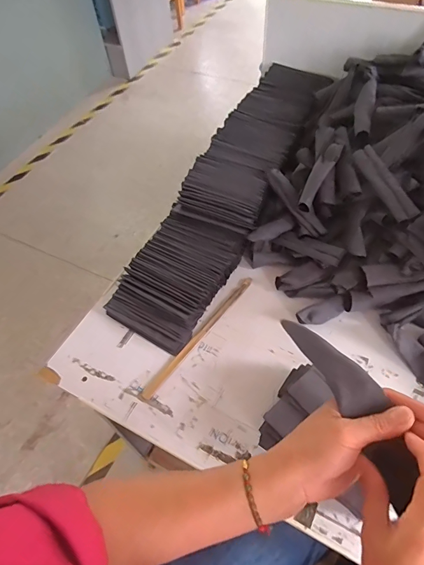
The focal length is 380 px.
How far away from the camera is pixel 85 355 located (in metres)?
0.61

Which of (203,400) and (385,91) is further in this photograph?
(385,91)

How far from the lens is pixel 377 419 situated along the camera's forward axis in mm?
328

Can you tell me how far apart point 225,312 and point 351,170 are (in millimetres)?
327

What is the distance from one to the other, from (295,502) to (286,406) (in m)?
0.17

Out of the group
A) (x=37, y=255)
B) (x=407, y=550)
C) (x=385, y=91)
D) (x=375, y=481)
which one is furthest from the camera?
(x=37, y=255)

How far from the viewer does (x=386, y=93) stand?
724mm

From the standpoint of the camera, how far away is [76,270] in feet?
5.73

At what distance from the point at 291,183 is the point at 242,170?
0.10 metres

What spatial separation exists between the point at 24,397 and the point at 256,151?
1244 mm

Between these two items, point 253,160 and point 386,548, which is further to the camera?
point 253,160

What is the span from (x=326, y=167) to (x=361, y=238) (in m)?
0.14

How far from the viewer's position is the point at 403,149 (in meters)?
0.62

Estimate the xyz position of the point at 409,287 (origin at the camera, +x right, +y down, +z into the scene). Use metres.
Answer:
(0.315, 0.008, 0.608)

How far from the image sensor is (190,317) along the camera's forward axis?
0.61 metres

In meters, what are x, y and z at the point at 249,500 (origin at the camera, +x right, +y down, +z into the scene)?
(0.033, 0.188, 0.328)

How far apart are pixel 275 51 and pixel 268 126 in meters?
0.27

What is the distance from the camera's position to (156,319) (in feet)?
2.08

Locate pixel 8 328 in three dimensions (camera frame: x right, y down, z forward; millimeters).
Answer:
(-862, 196, 1613)

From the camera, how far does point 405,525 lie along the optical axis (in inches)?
10.91

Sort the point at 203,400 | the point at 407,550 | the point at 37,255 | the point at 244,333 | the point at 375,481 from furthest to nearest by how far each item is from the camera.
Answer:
the point at 37,255
the point at 244,333
the point at 203,400
the point at 375,481
the point at 407,550

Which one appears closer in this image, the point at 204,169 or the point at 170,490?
the point at 170,490

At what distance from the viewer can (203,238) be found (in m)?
0.68
